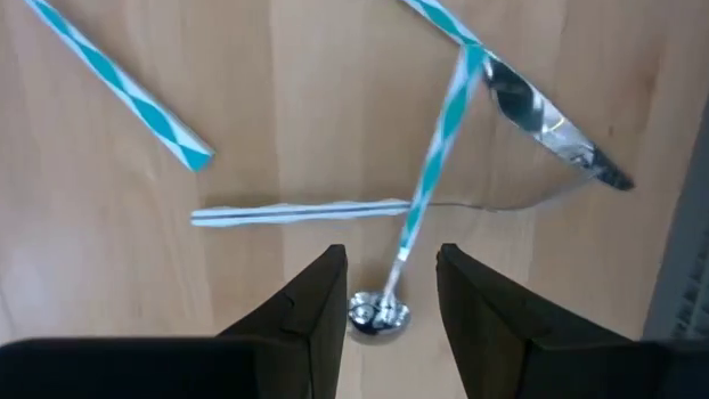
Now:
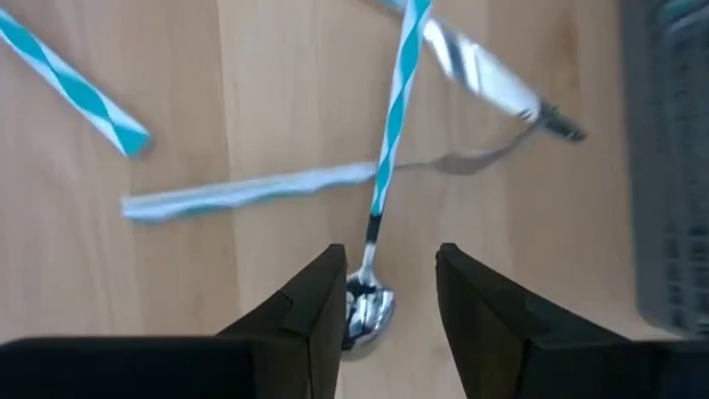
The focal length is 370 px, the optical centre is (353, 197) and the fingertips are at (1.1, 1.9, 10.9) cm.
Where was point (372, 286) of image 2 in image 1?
[393, 300]
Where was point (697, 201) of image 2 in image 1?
out of view
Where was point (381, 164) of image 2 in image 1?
[414, 206]
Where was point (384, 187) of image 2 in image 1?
[414, 225]
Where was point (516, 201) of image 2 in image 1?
[544, 242]
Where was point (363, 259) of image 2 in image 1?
[389, 277]
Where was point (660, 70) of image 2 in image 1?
out of view
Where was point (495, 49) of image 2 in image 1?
[560, 91]
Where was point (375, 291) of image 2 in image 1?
[396, 303]
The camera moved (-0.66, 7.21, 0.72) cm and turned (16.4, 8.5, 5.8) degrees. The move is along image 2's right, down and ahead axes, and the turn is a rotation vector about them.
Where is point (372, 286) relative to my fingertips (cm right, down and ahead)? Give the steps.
Same point in image 1: (393, 300)
Lens distortion: small
With the camera's turn undone = (393, 300) rotated by (-16.4, -8.5, -5.8) degrees = (357, 424)
Disparity in y = 424 − 286 = 138 px
Pixels from centre = 424 − 197 = 227 px
Depth = (focal length × move down − pixels from centre × move ahead) ÷ disparity = (370 × 7.21 − 227 × 0.72) ÷ 138 = (2667.7 − 163.44) ÷ 138 = 2504.26 ÷ 138 = 18.1 cm
Right of the camera = (x − centre x) × depth ÷ focal length = (372 − 353) × 18.1 ÷ 370 = 0.9 cm
Down from the camera = (y − centre y) × depth ÷ focal length = (286 − 197) × 18.1 ÷ 370 = 4.4 cm
Offset = (right, down, depth) − fingertips = (0.9, 4.4, 18.1) − (1.1, 1.9, 10.9) = (-0.2, 2.5, 7.2) cm
Between the fingers? no
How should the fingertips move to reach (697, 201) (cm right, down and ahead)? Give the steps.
Same point in image 1: out of view, so can't triangulate
Depth ≈ 16.2 cm
Right of the camera ≈ 15.3 cm
Down from the camera ≈ 0.2 cm
Offset = (right, down, depth) − fingertips = (15.3, 0.2, 16.2) − (1.1, 1.9, 10.9) = (14.2, -1.7, 5.3) cm
Between the fingers? no
